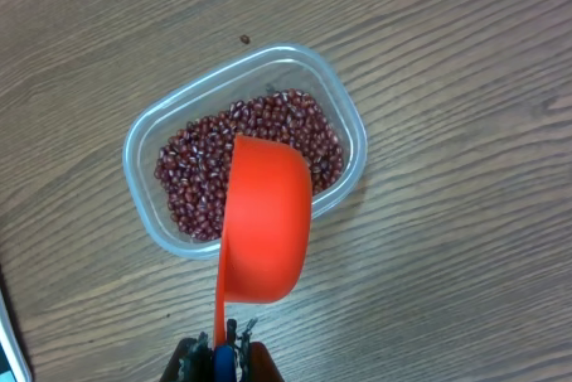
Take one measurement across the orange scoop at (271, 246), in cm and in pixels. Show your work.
Real size ≈ 2.6 cm
Edges: (222, 240), (305, 250)
Apparent size = √((305 - 222)² + (250 - 240)²) = 84 px
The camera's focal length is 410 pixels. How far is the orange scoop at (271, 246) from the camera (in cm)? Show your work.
Depth = focal length · real size / apparent size = 410 · 2.6 / 84 = 12.7 cm
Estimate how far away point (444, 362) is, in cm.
29.7
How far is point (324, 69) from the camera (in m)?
0.27
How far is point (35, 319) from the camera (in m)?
0.37
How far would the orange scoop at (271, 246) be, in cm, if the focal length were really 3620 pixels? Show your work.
Depth = focal length · real size / apparent size = 3620 · 2.6 / 84 = 112.0 cm
